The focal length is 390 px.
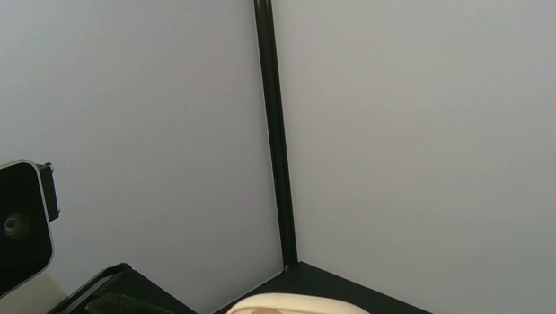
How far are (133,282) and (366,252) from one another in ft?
2.468

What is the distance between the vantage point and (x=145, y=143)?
2.409ft

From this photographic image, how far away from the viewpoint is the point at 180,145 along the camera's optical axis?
788mm

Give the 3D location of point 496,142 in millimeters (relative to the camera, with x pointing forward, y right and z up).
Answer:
(611, 338, 23)

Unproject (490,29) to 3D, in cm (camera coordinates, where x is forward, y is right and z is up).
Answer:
(58.2, 31.1, 18.7)

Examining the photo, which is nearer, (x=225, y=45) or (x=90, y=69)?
(x=90, y=69)

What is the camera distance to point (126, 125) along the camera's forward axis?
0.707 metres

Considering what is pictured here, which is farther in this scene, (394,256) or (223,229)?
(223,229)

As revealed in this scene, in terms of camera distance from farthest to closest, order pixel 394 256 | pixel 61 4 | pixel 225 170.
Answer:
pixel 225 170
pixel 394 256
pixel 61 4

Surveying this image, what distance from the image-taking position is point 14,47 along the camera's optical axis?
58.4cm

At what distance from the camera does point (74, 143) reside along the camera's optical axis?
647 mm

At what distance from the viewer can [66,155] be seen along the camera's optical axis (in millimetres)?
640

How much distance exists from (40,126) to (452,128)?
67.2 centimetres

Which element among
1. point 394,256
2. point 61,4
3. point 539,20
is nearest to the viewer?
point 539,20

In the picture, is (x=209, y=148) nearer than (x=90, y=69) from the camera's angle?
No

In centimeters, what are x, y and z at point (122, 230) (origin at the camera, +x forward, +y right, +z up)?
(71.2, -29.1, -13.7)

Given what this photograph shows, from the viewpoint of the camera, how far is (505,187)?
24.32 inches

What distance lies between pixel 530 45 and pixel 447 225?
32.0cm

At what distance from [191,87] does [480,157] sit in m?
0.546

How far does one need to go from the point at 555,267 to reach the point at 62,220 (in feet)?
2.592

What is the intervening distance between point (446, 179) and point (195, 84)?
515 millimetres

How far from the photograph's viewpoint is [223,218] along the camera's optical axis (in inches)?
34.41

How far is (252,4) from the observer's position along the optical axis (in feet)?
2.928
